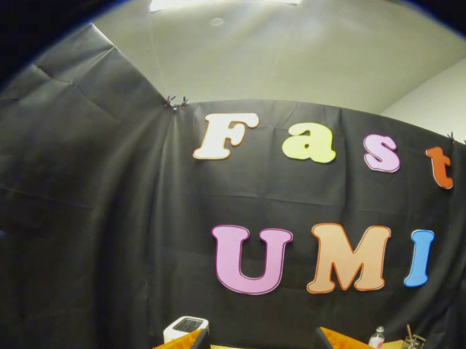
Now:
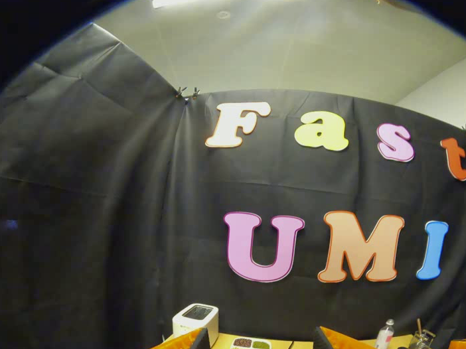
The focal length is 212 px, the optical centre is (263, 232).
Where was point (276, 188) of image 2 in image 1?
[264, 200]
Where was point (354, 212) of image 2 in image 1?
[342, 224]
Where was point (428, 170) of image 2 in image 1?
[413, 180]
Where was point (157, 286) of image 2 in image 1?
[146, 299]
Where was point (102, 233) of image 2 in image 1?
[91, 245]
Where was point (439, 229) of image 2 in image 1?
[425, 238]
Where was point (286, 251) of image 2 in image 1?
[275, 264]
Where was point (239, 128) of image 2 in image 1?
[228, 140]
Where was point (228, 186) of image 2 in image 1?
[216, 198]
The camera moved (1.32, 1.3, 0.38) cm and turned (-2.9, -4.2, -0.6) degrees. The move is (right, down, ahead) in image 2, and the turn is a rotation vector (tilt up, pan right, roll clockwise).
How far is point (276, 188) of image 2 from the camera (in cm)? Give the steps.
Match in image 1: (264, 200)
Lens distortion: too large to triangulate
Depth by eye ≈ 79.3 cm
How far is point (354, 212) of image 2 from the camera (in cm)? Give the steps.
Match in image 1: (342, 224)
Lens distortion: too large to triangulate
Depth by eye ≈ 75.6 cm
